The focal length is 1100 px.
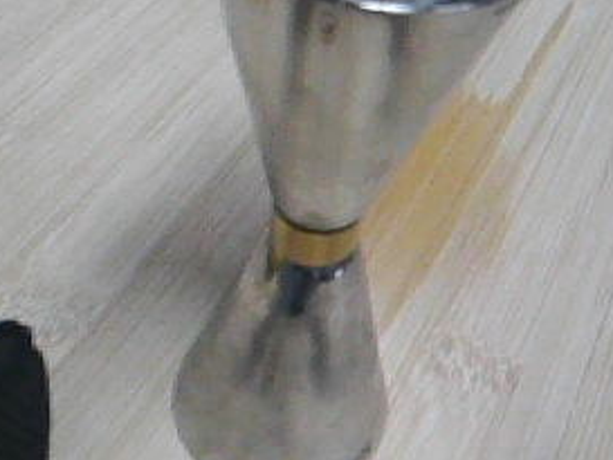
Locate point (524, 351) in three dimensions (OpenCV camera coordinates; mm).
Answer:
(46, 26, 235)

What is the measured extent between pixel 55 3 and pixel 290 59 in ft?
0.564

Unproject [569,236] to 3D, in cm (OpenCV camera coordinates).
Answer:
(6.2, 0.2, 25.7)

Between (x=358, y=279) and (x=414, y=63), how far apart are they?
0.067 metres

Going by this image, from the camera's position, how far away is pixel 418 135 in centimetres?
15.5

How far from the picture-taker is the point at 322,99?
139mm

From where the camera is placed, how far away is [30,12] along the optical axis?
285mm

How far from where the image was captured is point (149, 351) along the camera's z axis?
0.227 metres

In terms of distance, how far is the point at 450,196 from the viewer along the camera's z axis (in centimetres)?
26.1

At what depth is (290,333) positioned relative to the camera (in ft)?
0.632

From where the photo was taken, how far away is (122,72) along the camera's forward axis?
27.6cm

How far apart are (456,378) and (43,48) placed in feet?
0.428

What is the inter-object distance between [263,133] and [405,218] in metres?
0.105

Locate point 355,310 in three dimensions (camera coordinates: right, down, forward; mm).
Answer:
(9, 14, 198)

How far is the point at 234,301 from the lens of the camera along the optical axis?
0.201 m

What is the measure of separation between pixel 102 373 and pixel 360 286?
0.058 m

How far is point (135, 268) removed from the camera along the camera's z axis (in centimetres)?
23.9
